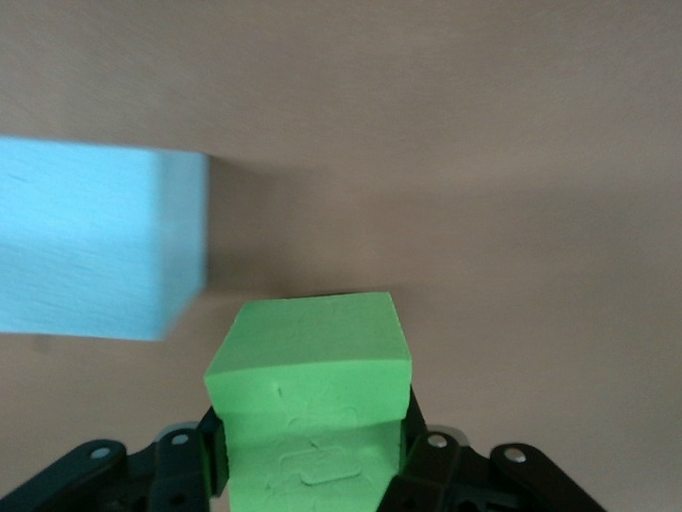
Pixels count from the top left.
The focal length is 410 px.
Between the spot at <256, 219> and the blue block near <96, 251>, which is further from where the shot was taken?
The spot at <256, 219> is more distant.
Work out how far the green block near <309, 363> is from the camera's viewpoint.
It's roughly 0.122 m from the lens.
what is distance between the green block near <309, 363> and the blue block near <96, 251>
approx 0.071 m
